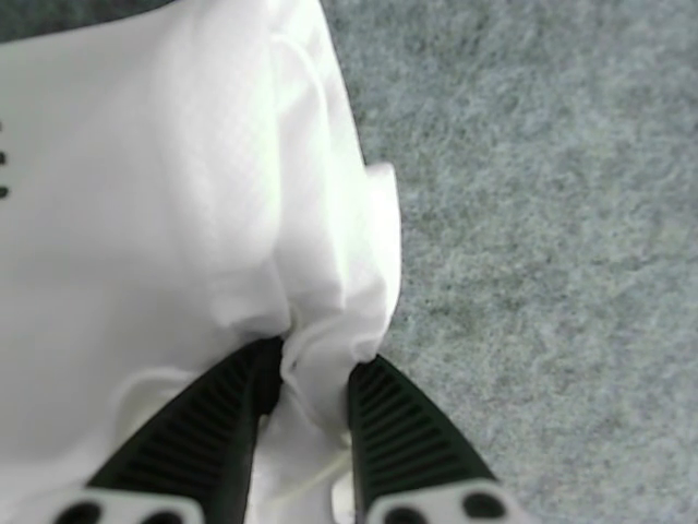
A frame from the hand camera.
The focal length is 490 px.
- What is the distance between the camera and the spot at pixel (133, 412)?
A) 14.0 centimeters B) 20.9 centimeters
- A)
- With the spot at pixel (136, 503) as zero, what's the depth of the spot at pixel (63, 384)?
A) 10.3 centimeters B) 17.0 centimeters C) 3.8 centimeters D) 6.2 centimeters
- D)
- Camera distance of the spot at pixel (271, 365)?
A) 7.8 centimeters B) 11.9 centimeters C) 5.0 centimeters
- B)
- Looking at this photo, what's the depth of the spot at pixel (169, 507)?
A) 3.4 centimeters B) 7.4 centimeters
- B)
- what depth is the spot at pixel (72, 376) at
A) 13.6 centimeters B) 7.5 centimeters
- A)
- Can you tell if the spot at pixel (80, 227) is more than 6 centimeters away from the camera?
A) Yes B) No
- A)
